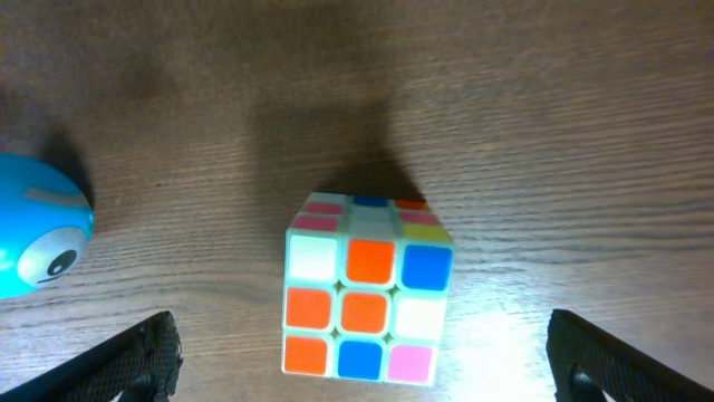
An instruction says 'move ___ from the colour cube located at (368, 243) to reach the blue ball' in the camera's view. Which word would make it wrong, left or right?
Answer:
right
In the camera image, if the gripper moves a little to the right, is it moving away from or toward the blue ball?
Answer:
away from
